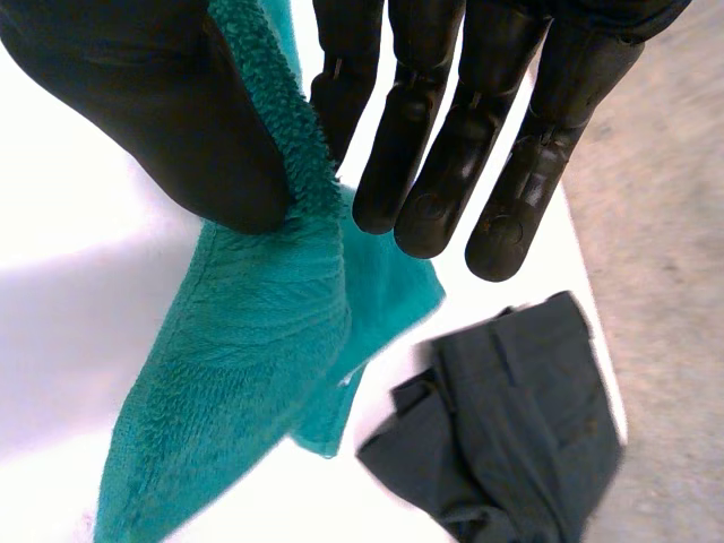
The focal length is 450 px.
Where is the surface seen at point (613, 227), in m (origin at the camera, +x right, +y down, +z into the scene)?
(0.356, -0.056, 0.616)

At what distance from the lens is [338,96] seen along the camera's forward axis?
0.441ft

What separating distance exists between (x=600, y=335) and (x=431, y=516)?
45.9cm

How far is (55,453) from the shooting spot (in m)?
0.212

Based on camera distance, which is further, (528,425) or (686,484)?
(686,484)

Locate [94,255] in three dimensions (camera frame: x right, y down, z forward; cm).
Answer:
(-14.2, -0.7, 23.9)

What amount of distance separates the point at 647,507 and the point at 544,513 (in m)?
0.461

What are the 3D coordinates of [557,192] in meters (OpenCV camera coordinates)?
(0.289, -0.109, 0.645)

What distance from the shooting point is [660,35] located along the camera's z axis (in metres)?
0.541

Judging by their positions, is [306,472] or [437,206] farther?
[306,472]

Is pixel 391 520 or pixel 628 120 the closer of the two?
pixel 391 520

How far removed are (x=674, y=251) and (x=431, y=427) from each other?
0.449m

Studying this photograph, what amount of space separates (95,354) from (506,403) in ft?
0.915

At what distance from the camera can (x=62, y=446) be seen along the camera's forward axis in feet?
0.701

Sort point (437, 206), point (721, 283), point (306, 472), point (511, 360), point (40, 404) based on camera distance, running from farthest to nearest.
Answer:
point (721, 283) > point (511, 360) > point (306, 472) > point (40, 404) > point (437, 206)

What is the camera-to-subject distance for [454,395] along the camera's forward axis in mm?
335

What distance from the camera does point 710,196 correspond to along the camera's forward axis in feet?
1.747

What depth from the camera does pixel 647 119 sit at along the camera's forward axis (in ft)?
1.856

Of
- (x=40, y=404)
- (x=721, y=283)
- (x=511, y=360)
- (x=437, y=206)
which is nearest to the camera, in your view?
(x=437, y=206)

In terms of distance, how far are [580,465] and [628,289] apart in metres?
0.353

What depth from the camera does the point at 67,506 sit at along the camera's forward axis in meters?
0.210

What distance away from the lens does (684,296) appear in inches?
22.42

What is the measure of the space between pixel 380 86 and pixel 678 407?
57.5 centimetres
